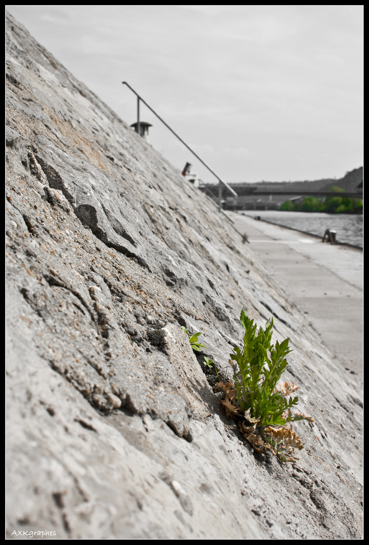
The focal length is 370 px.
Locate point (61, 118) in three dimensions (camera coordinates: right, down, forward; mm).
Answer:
(-1301, -1629, 3855)

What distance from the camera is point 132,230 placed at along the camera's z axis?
313 centimetres

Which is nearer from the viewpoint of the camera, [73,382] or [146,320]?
[73,382]

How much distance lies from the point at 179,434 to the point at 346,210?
85257 millimetres

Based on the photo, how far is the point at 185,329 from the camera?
2.56 meters

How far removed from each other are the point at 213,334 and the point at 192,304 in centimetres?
32

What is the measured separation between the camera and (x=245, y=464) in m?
2.00

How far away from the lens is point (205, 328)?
287 centimetres

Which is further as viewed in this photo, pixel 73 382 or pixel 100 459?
pixel 73 382

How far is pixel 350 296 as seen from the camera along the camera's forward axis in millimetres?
9836

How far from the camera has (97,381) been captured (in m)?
1.65

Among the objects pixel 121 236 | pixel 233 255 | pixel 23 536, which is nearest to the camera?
pixel 23 536

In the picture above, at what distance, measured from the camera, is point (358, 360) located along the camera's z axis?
623 centimetres

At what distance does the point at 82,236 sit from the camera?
2559 millimetres

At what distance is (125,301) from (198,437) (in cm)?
93

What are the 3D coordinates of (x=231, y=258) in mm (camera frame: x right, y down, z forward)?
(790, -231, 6078)

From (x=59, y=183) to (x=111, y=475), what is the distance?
209 centimetres

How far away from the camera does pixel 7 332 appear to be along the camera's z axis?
1.46 metres

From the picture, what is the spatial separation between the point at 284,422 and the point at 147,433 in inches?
34.7

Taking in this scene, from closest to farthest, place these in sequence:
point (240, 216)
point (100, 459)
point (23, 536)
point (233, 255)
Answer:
point (23, 536)
point (100, 459)
point (233, 255)
point (240, 216)

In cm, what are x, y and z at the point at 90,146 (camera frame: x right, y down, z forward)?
(-103, -138, 399)

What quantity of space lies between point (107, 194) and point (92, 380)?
1978mm

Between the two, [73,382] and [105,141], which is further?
[105,141]
